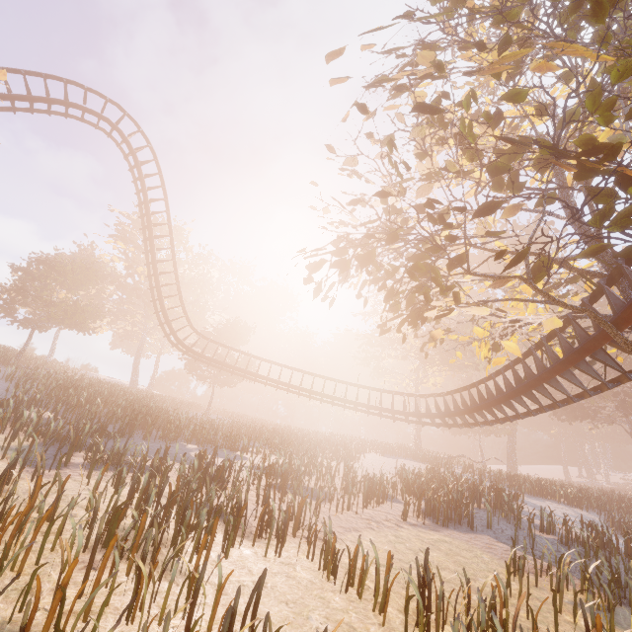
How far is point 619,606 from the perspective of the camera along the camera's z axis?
26.8ft

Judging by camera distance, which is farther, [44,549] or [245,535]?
[245,535]

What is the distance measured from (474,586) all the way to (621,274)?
8517 millimetres

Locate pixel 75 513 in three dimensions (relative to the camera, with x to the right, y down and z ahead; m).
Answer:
(-5.64, 4.62, 7.41)

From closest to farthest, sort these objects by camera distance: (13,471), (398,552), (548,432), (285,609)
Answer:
(285,609), (13,471), (398,552), (548,432)

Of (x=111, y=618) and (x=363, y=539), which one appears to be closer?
(x=111, y=618)

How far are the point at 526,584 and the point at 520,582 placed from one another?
1418mm

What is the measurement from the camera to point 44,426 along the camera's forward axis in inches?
539

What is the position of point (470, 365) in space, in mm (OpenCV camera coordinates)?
(19012, 6135, 38875)

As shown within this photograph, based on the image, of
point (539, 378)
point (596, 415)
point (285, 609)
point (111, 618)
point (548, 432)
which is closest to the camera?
point (111, 618)

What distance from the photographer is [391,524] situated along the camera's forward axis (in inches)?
429

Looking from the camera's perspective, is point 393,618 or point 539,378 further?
point 539,378

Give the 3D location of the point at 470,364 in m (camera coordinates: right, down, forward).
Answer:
(18.77, 5.94, 38.38)

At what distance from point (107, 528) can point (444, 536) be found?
33.3 ft

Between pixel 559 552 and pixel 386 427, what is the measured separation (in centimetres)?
5817

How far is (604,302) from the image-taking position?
4766 centimetres

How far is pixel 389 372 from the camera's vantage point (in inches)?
1781

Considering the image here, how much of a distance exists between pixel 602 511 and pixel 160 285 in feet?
124

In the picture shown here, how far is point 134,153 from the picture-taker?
22.6 metres

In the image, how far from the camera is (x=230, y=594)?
5.63 m

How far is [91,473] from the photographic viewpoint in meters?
9.13

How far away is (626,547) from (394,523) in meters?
10.2

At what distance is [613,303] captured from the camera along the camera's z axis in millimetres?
7711
